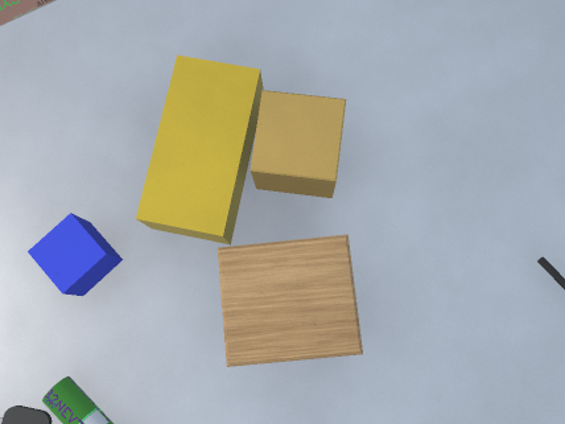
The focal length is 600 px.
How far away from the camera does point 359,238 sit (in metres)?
0.267

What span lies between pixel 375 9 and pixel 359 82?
3.8cm

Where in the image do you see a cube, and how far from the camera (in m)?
(297,143), 0.240 m

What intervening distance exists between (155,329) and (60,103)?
0.118m

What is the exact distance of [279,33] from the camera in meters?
0.286

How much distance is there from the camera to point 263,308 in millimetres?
201

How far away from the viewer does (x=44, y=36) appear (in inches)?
11.41

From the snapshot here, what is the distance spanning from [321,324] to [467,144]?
123 mm

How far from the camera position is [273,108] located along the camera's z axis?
9.55 inches

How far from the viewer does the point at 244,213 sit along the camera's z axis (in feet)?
0.888

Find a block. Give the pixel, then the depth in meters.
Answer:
(288, 301), 0.202 meters

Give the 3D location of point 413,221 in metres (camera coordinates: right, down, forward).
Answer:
(0.058, 0.004, 0.268)

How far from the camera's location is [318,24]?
28.6cm

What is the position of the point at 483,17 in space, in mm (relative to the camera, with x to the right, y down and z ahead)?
(96, -92, 284)

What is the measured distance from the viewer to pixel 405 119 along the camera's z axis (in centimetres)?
27.6
